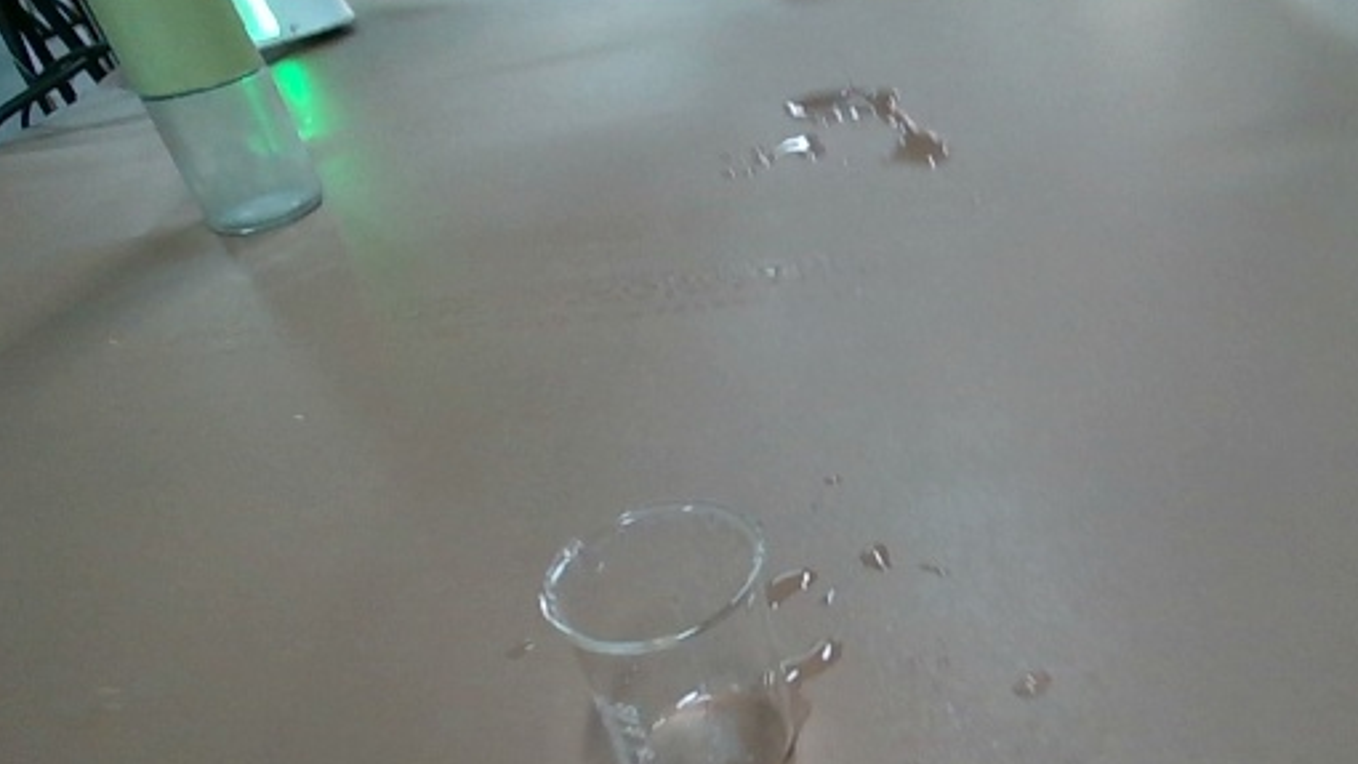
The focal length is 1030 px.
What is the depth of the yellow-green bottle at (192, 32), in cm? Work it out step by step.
Actual size ≈ 7.0 cm
Endpoints: (123, 69), (236, 10)
Size in the image = √((236 - 123)² + (69 - 10)²) = 127 px
Depth = focal length · actual size / size in the image = 1030 · 7.0 / 127 = 56.8 cm
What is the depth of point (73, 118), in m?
0.980
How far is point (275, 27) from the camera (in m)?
1.047
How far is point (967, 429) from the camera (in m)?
0.361
